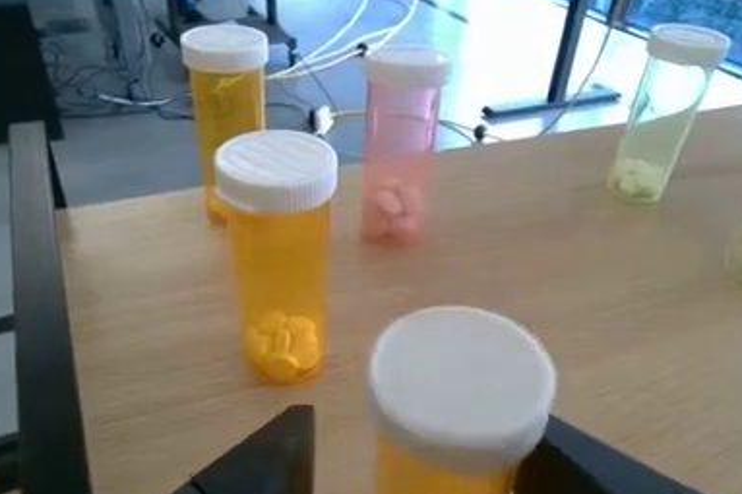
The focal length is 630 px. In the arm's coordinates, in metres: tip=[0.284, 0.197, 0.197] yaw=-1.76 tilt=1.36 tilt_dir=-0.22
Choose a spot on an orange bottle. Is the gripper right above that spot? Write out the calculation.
Orange bottle: pixel (454, 465)
Spot straight below the gripper: (409, 445)
Error right in the image ~ 0.002 m
Error up in the image ~ -0.020 m
Image right, in the arm's axes = (cos(yaw), sin(yaw)) = (cos(-1.76), sin(-1.76)) = (-0.188, -0.982)
Image up, in the arm's axes = (-sin(yaw), cos(yaw)) = (0.982, -0.188)
Move = error right * image right + error up * image up = 0.002 * (-0.188, -0.982) + (-0.020) * (0.982, -0.188) = (-0.020, 0.002) m
Goal = tip + move = (0.284, 0.197) + (-0.020, 0.002) = (0.264, 0.199) m
Length of the move = sqrt((-0.020)**2 + 0.002**2) = 0.02010 m
Lined up (within 0.02 m)? 0.02010 >= 0.02, so no
